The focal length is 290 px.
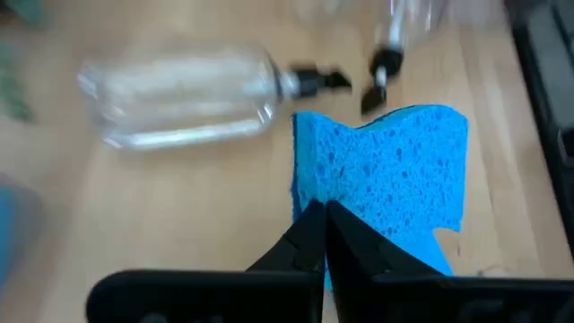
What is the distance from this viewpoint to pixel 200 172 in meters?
0.249

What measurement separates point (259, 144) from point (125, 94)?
11.8 centimetres

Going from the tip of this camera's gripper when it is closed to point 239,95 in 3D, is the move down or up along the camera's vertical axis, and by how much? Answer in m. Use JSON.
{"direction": "up", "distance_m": 0.075}

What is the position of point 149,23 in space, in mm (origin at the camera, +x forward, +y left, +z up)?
(280, 137, 138)

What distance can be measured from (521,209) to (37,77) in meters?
0.494

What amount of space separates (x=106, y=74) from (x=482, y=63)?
437 millimetres

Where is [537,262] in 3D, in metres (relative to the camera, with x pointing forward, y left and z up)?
(0.303, -0.262, -0.103)

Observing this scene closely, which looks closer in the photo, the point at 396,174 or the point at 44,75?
the point at 396,174

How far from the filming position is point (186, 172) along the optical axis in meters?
0.246

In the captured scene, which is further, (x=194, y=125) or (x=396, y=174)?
(x=194, y=125)

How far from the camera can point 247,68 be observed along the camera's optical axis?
0.230 metres

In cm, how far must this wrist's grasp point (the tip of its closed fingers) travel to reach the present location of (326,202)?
0.6

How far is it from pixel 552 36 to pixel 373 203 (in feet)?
1.510

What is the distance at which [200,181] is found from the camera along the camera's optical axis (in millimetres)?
247

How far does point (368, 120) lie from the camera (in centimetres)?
31.5

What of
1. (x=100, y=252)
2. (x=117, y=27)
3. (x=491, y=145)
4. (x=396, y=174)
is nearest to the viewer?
(x=396, y=174)

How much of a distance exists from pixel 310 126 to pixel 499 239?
0.993 feet

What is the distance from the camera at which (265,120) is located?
0.267m

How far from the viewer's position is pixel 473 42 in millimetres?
398

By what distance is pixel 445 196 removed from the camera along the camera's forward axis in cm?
14.0

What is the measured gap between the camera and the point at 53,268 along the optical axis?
200 millimetres

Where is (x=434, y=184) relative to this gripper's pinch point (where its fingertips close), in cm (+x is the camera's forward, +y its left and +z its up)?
(2.6, -5.8, 1.0)

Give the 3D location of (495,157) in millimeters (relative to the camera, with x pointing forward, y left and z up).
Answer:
(338, -242, 9)

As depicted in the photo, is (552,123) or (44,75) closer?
(44,75)

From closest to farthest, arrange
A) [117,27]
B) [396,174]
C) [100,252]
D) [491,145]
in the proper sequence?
[396,174] < [100,252] < [117,27] < [491,145]

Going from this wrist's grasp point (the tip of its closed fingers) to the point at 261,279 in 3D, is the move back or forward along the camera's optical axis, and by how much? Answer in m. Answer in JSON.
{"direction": "back", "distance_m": 0.073}

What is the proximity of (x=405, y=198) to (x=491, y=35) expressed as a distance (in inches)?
16.63
